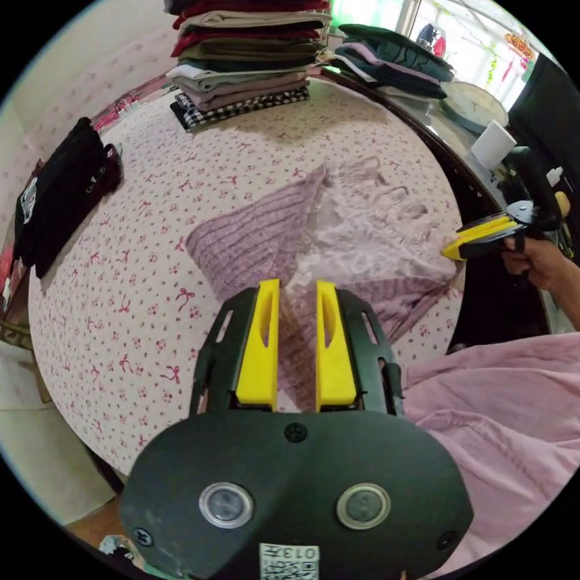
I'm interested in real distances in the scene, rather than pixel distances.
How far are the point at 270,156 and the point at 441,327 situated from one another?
0.459 meters

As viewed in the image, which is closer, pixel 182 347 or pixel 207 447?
pixel 207 447

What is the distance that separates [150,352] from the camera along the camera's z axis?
0.248 meters

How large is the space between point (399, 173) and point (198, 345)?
0.510m

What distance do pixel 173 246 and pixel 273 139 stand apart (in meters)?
0.318

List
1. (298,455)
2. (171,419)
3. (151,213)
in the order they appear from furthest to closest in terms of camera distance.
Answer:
(151,213) > (171,419) > (298,455)

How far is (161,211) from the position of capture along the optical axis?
1.014 ft

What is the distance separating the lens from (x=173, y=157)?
0.349 meters

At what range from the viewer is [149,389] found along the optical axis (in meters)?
0.234

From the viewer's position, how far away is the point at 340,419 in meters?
0.049

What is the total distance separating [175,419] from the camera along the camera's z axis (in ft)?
0.737

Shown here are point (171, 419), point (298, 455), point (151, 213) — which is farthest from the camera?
point (151, 213)

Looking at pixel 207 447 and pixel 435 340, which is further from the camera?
pixel 435 340

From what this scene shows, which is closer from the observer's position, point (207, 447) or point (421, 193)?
point (207, 447)

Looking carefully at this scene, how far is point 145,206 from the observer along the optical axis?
314 mm

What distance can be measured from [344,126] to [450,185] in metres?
0.315

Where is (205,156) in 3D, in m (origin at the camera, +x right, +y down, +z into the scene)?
(-0.192, -0.295, 0.344)

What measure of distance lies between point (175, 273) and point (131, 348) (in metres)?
0.150

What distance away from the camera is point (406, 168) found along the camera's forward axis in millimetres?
337

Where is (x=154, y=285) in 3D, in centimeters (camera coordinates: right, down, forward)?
(-22.7, -0.6, 27.4)

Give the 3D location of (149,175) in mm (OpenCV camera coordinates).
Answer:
(-339, -268, 337)

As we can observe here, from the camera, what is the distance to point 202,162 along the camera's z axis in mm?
339

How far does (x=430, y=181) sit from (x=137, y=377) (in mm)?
709
